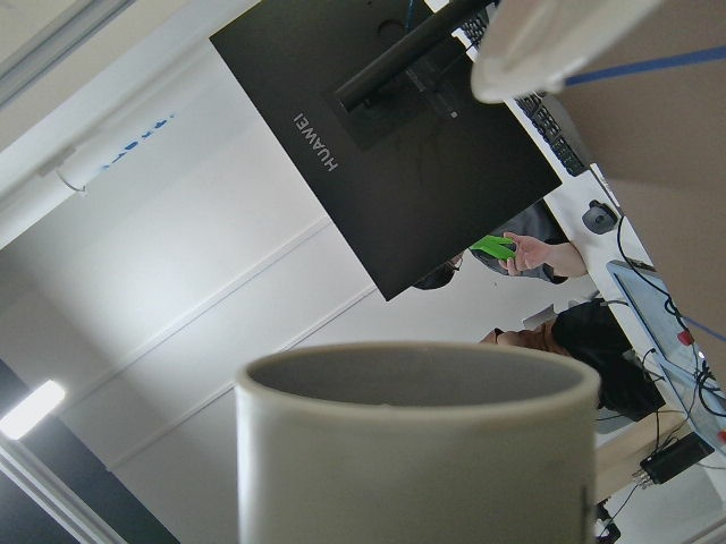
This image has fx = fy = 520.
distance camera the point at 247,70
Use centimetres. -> 83.7 centimetres, roughly.
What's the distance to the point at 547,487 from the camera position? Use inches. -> About 3.8 inches from the camera.
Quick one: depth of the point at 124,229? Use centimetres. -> Approximately 259.9 centimetres.
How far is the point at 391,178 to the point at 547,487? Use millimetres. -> ~722 millimetres
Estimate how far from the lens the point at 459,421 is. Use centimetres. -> 9.0 centimetres from the camera.
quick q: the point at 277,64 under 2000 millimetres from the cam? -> Yes.
